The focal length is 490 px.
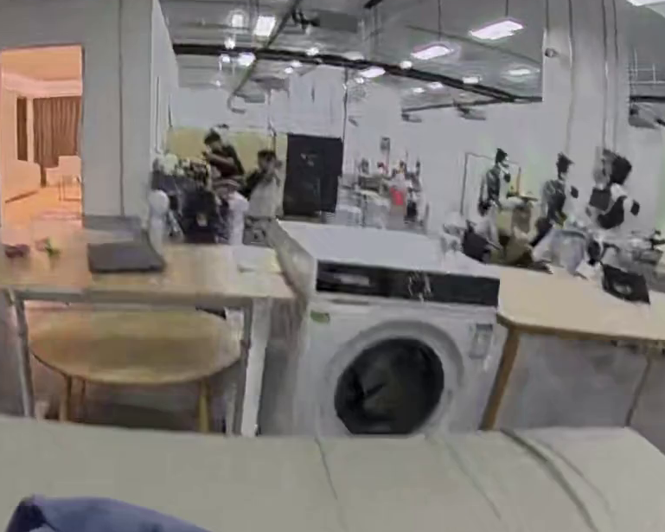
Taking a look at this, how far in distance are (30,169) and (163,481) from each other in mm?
6550

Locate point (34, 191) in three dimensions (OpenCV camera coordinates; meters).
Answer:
(-3.979, -1.159, 5.866)

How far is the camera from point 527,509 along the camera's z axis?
0.825 meters

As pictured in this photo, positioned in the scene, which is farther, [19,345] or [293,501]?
[19,345]

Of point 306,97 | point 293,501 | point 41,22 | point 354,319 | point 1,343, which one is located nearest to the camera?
point 293,501

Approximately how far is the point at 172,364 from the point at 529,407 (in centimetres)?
217.8

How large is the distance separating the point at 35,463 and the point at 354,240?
1143mm

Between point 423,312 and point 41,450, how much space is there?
3.385 feet

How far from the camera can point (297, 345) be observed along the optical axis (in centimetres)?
137.6

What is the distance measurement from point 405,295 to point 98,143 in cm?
528.0

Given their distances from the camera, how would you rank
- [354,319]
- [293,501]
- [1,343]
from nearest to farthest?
1. [293,501]
2. [354,319]
3. [1,343]

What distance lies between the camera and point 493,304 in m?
1.457

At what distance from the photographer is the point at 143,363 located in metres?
1.430

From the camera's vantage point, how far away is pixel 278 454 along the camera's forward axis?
0.878m

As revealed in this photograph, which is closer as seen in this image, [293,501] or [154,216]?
[293,501]

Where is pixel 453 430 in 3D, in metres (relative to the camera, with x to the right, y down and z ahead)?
(0.413, 0.499, 1.537)

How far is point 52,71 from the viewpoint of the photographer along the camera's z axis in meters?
5.590

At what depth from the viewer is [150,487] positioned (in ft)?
2.289

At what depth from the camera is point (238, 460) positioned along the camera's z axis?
83.3 cm

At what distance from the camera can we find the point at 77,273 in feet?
4.163

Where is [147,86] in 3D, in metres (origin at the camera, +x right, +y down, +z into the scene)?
(-2.074, -2.254, 5.500)

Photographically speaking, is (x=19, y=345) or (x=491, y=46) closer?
(x=19, y=345)

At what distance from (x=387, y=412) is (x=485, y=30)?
7.257 meters
